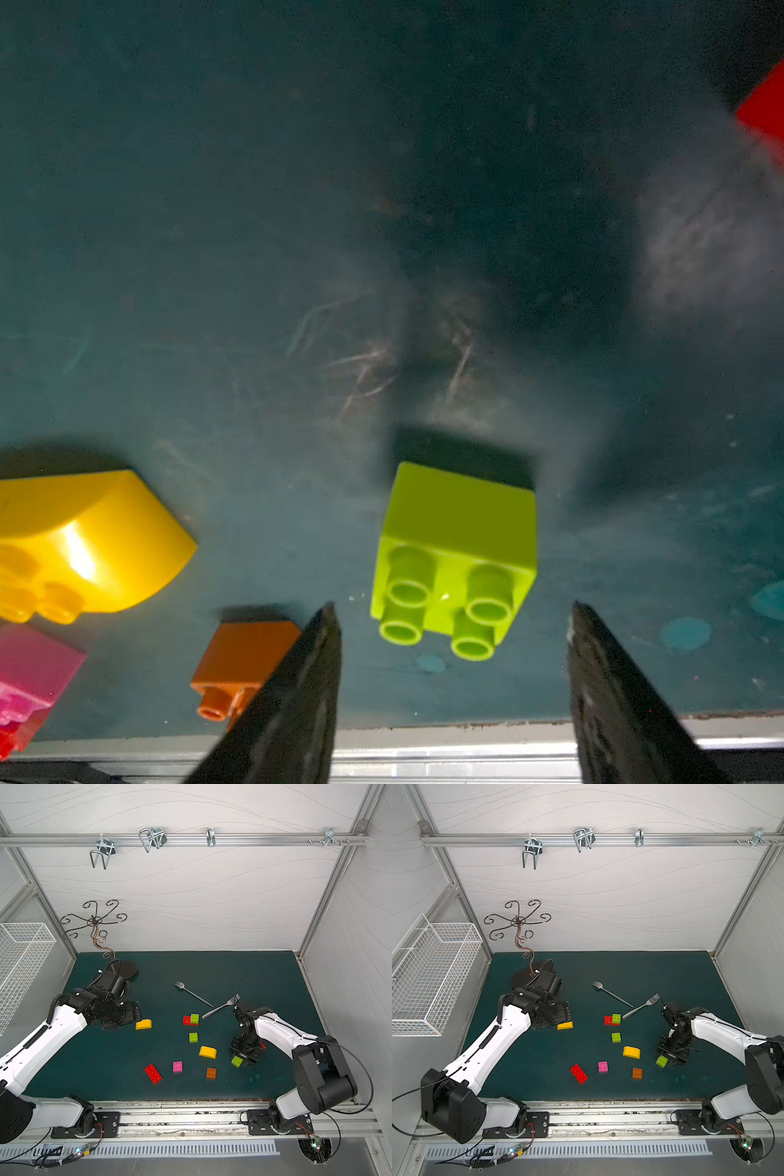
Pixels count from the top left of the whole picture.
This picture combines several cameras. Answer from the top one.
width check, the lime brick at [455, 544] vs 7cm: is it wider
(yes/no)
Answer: no
